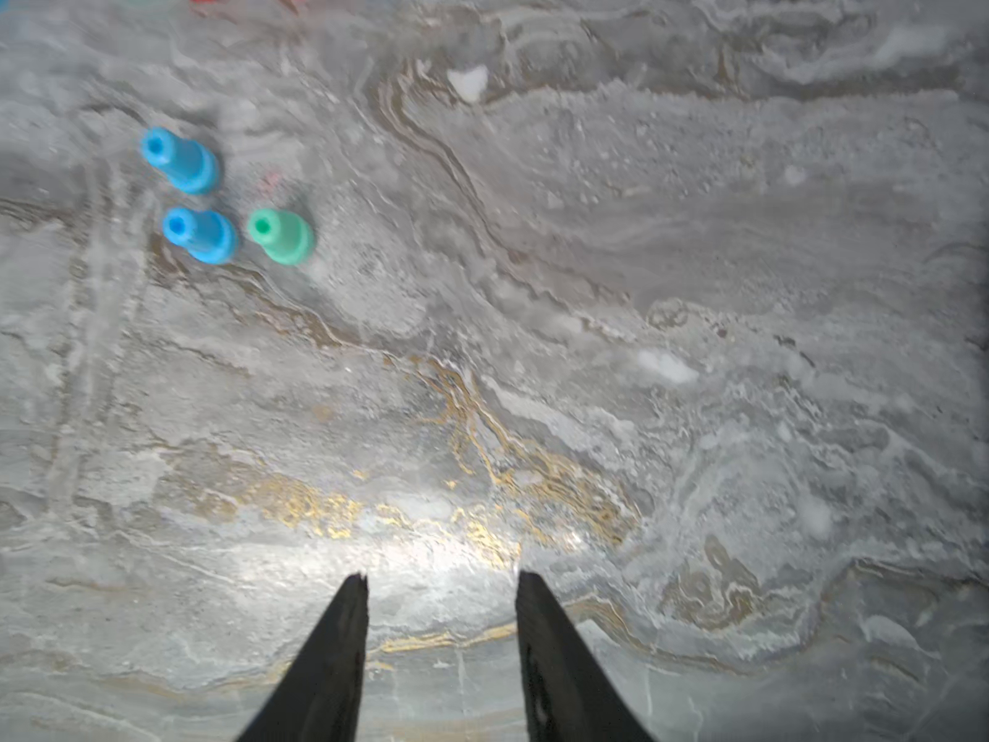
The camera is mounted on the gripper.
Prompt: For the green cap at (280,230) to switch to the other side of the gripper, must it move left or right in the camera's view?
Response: right

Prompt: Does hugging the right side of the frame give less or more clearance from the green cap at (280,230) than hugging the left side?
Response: more

